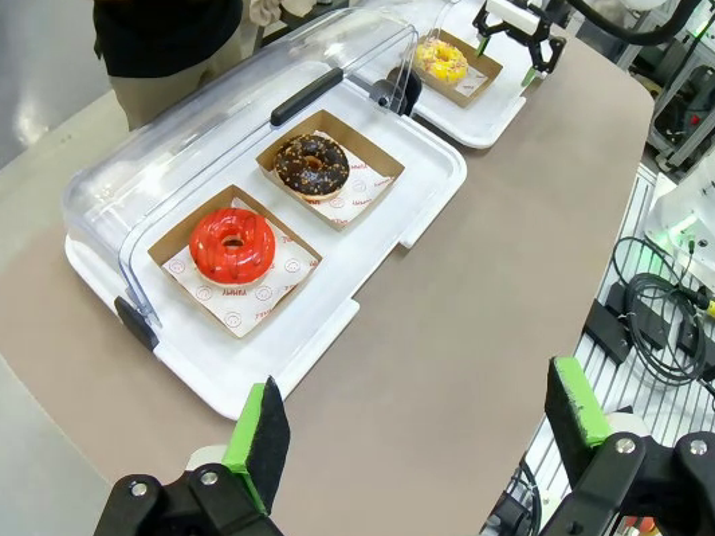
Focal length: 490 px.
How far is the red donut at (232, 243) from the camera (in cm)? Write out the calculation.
Physical span ≈ 9.2 cm
Edge pixels: (189, 246), (274, 246)
Apparent span = 274 - 189 = 85 px
Depth = focal length · physical span / apparent span = 490 · 9.2 / 85 = 53.0 cm
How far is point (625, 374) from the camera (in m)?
0.741
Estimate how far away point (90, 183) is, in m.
0.358
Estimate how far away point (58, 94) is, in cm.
166.7
